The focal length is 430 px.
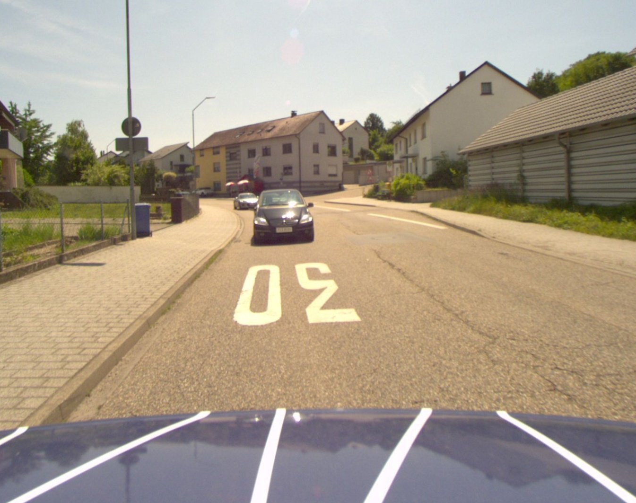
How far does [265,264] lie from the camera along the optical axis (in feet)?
31.7

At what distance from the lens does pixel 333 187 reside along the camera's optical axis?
5792cm

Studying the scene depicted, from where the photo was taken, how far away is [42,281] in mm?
7267

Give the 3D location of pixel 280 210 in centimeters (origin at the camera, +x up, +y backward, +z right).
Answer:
(132, -1336, -123)

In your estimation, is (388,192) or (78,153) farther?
(78,153)

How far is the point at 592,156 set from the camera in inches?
515

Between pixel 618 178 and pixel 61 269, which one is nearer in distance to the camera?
pixel 61 269

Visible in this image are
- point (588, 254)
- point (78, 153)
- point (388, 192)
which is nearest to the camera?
point (588, 254)

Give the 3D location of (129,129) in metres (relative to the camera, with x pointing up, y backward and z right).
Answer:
(3.54, -11.78, -5.55)

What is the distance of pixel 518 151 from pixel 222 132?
2317 inches

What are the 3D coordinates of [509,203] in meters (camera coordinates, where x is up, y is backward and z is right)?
(1.93, -17.07, 7.20)

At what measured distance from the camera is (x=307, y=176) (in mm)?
53603

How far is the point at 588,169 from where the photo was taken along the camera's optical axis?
1339 centimetres

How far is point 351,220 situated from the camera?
20.1m

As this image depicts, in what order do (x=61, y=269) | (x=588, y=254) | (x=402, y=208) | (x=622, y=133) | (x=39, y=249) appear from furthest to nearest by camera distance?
(x=402, y=208) → (x=622, y=133) → (x=39, y=249) → (x=588, y=254) → (x=61, y=269)

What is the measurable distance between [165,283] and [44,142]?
52360 mm

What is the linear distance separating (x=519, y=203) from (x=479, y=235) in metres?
6.04

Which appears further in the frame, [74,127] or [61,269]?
[74,127]

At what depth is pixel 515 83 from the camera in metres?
31.1

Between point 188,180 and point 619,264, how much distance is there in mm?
73864

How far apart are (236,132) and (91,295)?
204 ft

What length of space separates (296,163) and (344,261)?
4538cm

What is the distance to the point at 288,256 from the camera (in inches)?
423
